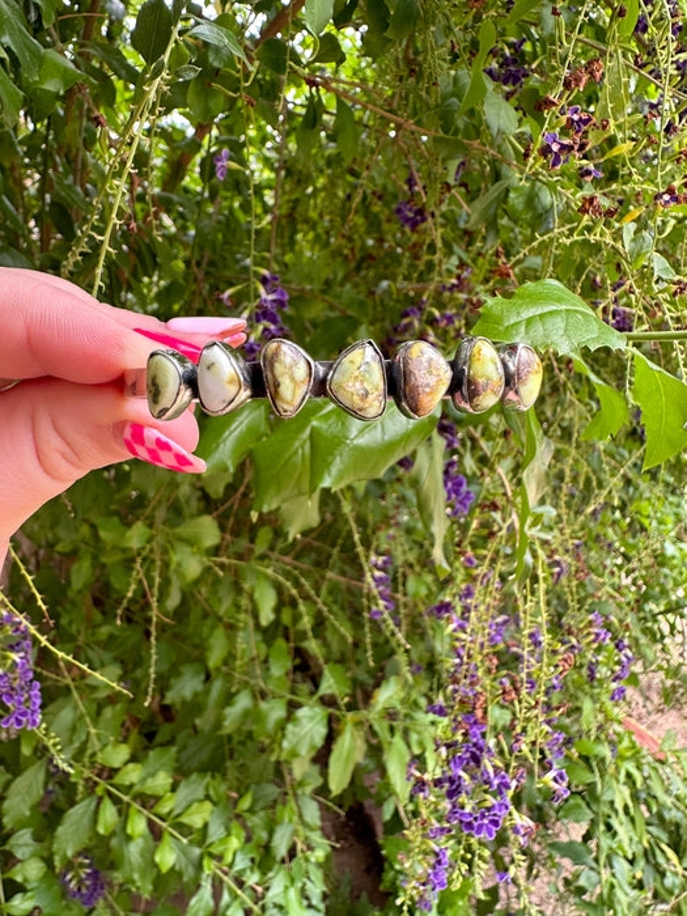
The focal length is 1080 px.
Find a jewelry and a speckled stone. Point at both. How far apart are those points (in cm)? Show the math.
Jewelry: at (344, 377), depth ~ 15.6 cm
Speckled stone: at (359, 381), depth ~ 15.6 cm
Difference across the image ~ 0.2 cm
Depth difference = 15.6 - 15.6 = 0.0 cm
Distance = sqrt(difference across the image**2 + depth difference**2) = sqrt(0.2**2 + 0.0**2) = 0.2 cm
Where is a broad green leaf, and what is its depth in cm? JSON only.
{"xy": [330, 452], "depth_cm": 20.9}
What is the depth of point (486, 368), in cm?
16.2
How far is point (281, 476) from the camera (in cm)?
21.9
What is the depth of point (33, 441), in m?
0.173
